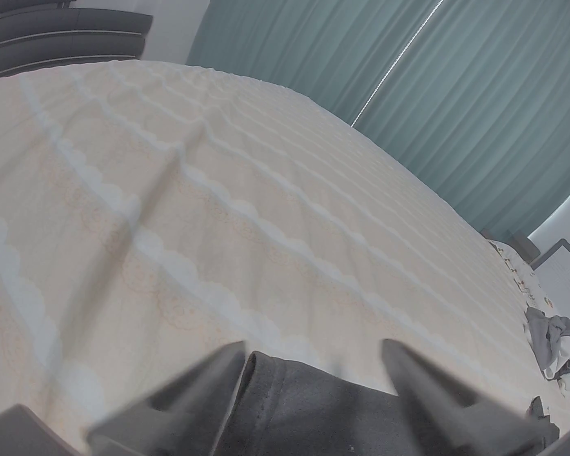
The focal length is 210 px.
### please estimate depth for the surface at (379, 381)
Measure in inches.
~4.5 inches.

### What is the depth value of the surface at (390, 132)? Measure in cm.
~130.9 centimeters.

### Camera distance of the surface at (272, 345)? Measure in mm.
~107 millimeters.

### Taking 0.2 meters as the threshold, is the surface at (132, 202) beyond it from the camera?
No.

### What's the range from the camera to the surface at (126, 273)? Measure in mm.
~99 millimeters.

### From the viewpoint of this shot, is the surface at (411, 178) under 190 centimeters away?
Yes.

